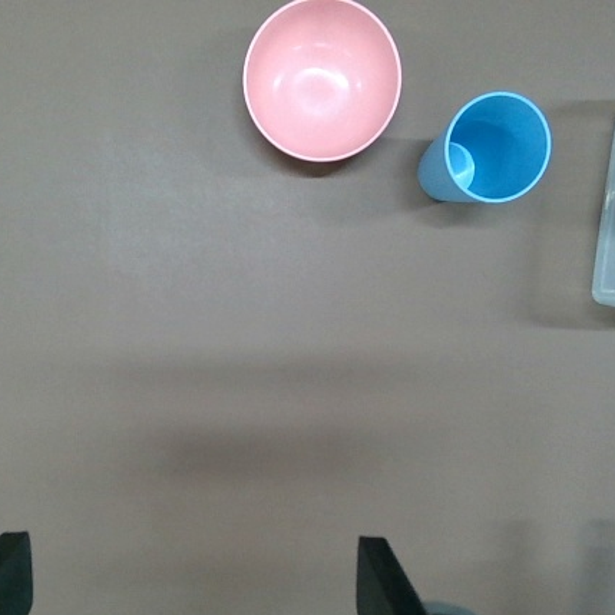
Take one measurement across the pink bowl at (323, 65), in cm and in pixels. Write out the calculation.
Physical size ≈ 13.3 cm
Edge pixels: (244, 80), (400, 80)
Size in pixels = 400 - 244 = 156 px
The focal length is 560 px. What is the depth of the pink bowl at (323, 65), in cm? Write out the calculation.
Distance = focal length * physical size / size in pixels = 560 * 13.3 / 156 = 47.7 cm
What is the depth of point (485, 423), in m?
0.56
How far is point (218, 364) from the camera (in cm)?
55.4
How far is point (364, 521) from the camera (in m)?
0.58
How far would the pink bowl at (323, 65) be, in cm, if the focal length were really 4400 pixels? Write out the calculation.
Distance = focal length * physical size / size in pixels = 4400 * 13.3 / 156 = 375.1 cm
